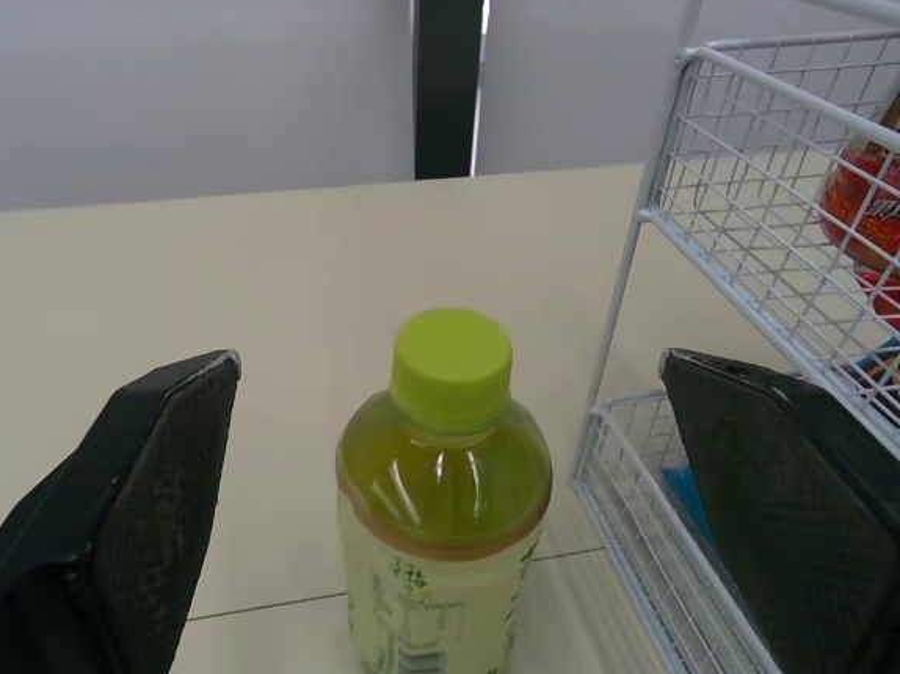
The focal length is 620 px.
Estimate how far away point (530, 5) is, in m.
0.643
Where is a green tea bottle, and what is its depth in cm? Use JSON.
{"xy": [444, 518], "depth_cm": 15.9}
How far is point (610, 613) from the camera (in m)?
0.259
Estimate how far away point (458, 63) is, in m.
0.675
